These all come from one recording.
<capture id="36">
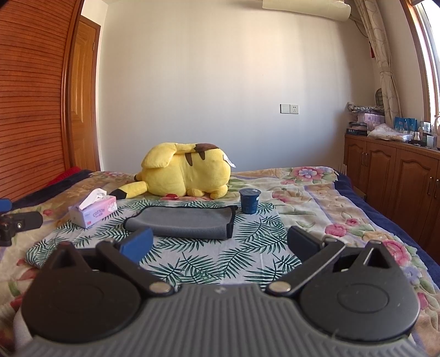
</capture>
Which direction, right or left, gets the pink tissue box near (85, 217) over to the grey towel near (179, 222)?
right
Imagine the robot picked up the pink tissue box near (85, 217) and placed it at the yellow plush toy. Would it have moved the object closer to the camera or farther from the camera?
farther
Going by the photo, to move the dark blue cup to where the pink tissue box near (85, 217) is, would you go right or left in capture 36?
left
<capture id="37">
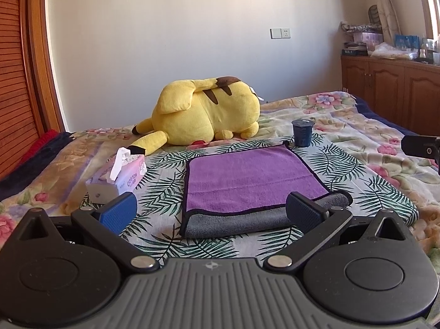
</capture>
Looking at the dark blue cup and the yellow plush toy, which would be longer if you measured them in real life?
yellow plush toy
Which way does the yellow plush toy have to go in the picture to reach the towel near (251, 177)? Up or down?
down
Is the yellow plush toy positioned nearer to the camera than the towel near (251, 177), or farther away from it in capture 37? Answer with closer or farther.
farther
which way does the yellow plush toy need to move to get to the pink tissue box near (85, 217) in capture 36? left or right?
left
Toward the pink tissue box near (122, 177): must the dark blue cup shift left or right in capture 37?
left
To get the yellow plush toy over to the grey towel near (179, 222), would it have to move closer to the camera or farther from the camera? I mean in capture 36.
closer
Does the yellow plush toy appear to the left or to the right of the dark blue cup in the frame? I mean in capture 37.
left
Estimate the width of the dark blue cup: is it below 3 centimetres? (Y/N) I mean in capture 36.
N
